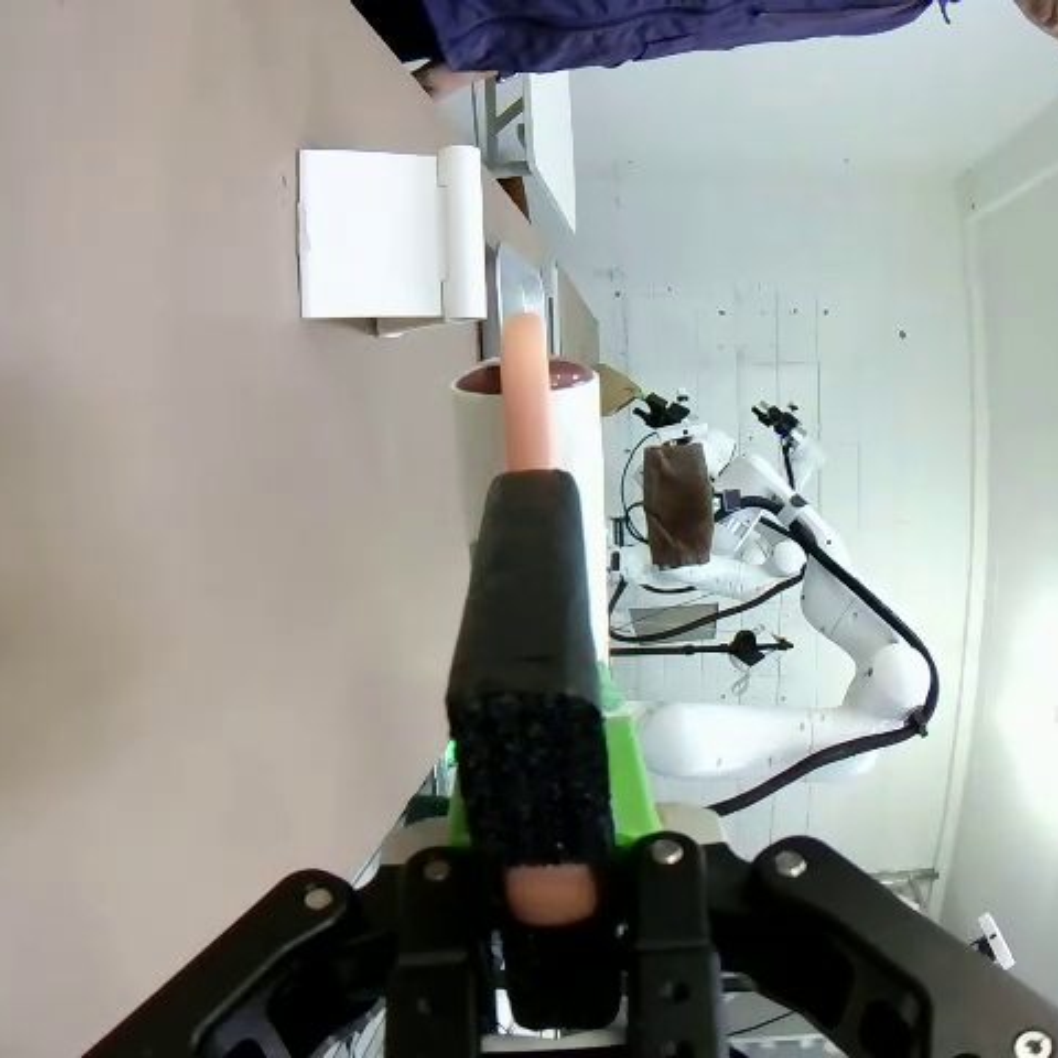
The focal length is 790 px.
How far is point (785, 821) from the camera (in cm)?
450.3
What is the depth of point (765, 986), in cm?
10.0
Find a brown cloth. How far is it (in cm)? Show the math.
Pixel: (675, 468)
Edges: (674, 447), (682, 565)
Apparent span = √((682 − 674)² + (565 − 447)²) = 118 px
Actual span ≈ 15.1 cm
Distance from the camera = focal length × actual span ÷ apparent span = 790 × 15.1 ÷ 118 = 101.1 cm
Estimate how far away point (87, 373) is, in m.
0.24
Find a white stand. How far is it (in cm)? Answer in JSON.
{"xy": [391, 221], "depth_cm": 43.4}
